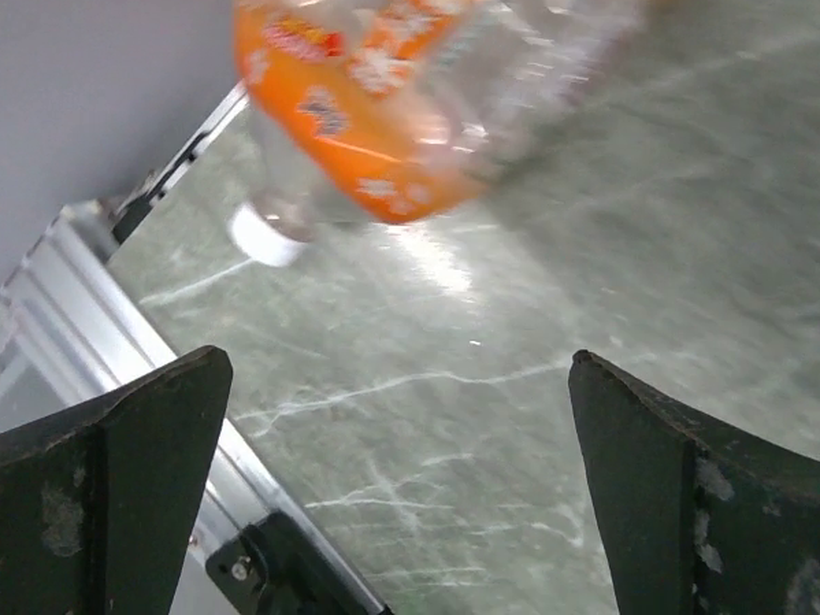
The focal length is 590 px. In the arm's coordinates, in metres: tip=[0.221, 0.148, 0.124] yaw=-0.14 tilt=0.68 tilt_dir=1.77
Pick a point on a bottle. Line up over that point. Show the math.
Bottle: pixel (412, 67)
Spot straight below the gripper: (478, 265)
Offset right in the image ~ -0.012 m
Offset up in the image ~ 0.075 m
Image right, in the arm's axes = (cos(yaw), sin(yaw)) = (cos(-0.14), sin(-0.14)) = (0.990, -0.140)
Image up, in the arm's axes = (-sin(yaw), cos(yaw)) = (0.140, 0.990)
Move = offset right * image right + offset up * image up = -0.012 * (0.990, -0.140) + 0.075 * (0.140, 0.990) = (-0.001, 0.076) m
Goal = tip + move = (0.221, 0.148) + (-0.001, 0.076) = (0.220, 0.224) m
Distance to move = sqrt((-0.001)**2 + 0.076**2) = 0.076 m
Lined up to begin with (within 0.02 m)? 0.076 >= 0.02, so no
